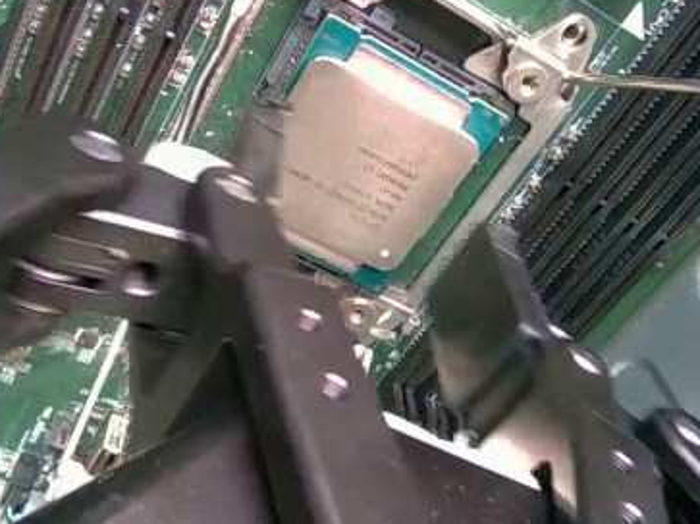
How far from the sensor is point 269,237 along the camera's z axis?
10.3cm

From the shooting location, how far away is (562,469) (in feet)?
0.31

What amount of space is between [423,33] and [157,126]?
6.1 cm

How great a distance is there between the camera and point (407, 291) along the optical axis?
0.644 ft

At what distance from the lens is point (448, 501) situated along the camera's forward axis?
0.268ft

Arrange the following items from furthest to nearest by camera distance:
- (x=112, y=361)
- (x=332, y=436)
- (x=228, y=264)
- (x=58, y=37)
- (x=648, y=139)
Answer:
(x=112, y=361), (x=648, y=139), (x=58, y=37), (x=228, y=264), (x=332, y=436)

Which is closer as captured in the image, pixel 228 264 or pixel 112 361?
pixel 228 264

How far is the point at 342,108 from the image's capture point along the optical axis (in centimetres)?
16.1

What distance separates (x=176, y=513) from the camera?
0.06m

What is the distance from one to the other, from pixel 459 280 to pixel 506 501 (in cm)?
6.8

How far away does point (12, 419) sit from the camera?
0.21 meters

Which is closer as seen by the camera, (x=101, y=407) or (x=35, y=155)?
(x=35, y=155)

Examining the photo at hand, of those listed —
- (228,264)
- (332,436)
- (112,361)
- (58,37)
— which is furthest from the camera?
(112,361)

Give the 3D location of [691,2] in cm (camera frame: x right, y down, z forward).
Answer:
(7.2, -5.5, 16.3)

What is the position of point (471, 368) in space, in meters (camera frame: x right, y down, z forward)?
(0.021, 0.018, 0.133)

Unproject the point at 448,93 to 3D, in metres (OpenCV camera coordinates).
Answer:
(0.021, -0.036, 0.164)

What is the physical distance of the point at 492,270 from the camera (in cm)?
14.1

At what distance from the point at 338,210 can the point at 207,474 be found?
0.11 meters

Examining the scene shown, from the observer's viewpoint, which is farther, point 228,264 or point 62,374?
point 62,374

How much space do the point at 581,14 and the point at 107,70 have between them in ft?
0.33

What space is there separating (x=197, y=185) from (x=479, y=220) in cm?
9.4

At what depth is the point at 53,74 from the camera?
15.6 cm

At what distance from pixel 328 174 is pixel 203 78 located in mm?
34
